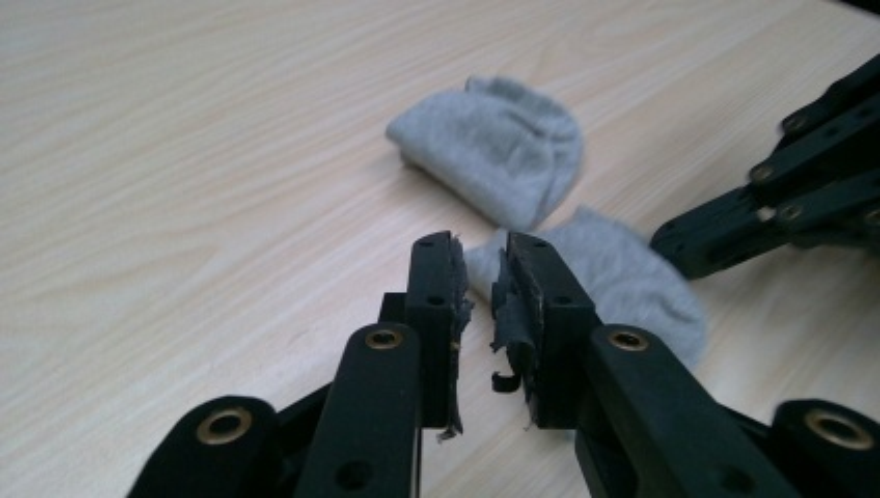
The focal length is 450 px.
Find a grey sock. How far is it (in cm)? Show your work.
Location: (490, 135)
Endpoints: (434, 95), (566, 192)
Span in pixels = sqrt((566 - 434)^2 + (192 - 95)^2) = 164 px
Physical span ≈ 7.8 cm
Distance = focal length * physical span / span in pixels = 450 * 7.8 / 164 = 21.4 cm
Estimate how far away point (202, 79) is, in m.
0.27
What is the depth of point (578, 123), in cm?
25.8
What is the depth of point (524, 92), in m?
0.23
